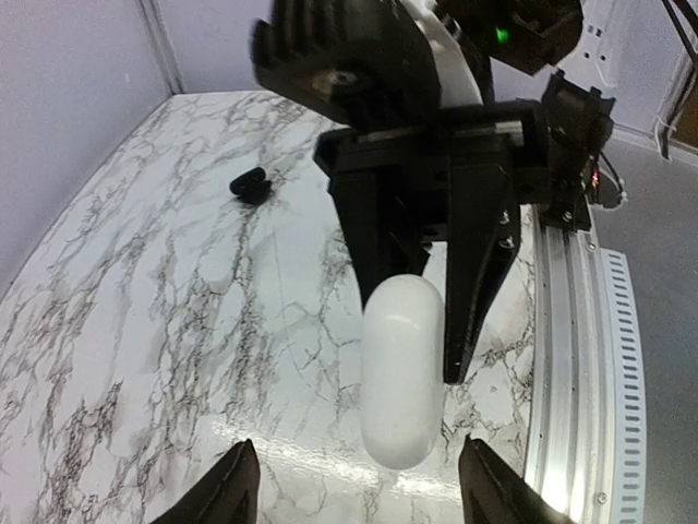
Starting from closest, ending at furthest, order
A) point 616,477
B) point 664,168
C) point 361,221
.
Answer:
point 361,221 → point 616,477 → point 664,168

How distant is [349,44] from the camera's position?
6.6cm

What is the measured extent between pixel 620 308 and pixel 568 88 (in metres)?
0.24

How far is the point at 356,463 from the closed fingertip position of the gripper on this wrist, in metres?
0.20

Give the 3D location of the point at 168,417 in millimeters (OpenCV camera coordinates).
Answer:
(-173, 136, 291)

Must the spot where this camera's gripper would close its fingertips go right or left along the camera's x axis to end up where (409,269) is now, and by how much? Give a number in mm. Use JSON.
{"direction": "right", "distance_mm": 24}

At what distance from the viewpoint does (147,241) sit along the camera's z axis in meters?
0.42

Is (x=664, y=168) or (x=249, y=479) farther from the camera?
(x=664, y=168)

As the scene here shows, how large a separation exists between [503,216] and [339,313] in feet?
0.79

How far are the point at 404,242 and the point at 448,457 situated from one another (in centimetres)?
19.7

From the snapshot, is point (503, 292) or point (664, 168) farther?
point (664, 168)

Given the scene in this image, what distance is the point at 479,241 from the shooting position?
0.12 metres

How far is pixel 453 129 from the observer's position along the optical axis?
131mm

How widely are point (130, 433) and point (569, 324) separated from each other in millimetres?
439

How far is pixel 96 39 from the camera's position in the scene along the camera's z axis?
0.47m

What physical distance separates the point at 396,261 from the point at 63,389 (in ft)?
1.31

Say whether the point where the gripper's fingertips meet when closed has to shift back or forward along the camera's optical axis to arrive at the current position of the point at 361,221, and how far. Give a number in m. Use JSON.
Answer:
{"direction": "forward", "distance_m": 0.046}

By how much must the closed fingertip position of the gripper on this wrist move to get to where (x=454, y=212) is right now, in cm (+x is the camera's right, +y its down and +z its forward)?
(3.2, -7.2, 2.8)

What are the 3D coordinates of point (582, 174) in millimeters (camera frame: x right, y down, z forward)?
(288, -121, 396)

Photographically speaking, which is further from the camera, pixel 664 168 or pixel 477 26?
pixel 664 168

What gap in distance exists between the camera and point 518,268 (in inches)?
14.20

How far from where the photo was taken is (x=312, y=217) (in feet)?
1.38

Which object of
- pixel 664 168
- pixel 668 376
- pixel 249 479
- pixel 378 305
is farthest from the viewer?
pixel 664 168

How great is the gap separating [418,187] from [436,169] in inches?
0.57

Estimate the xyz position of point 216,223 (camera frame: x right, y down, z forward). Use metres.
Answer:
(-0.171, -0.057, 0.429)

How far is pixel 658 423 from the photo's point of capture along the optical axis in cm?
24.9

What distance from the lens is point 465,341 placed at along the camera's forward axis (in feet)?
0.39
